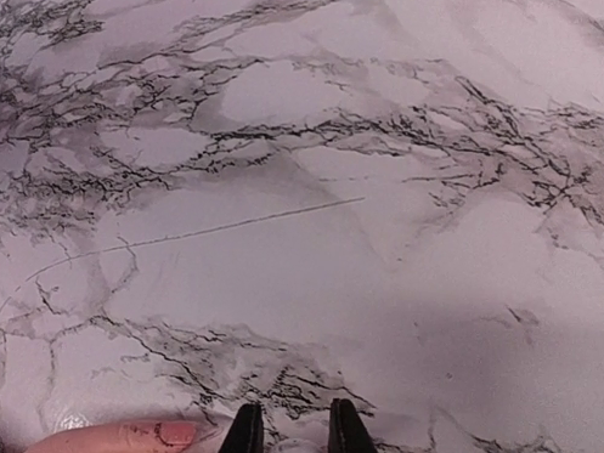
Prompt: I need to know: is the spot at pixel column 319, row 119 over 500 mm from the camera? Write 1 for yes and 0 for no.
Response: 0

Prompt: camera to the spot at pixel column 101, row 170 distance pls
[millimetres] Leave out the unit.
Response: 215

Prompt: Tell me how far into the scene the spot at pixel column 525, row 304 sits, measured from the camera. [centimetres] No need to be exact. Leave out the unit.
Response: 15

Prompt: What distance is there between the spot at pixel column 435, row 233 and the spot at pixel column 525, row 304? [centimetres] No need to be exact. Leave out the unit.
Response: 5

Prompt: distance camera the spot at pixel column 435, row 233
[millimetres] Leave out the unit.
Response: 165

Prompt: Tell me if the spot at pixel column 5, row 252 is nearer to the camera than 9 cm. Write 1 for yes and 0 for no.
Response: 0

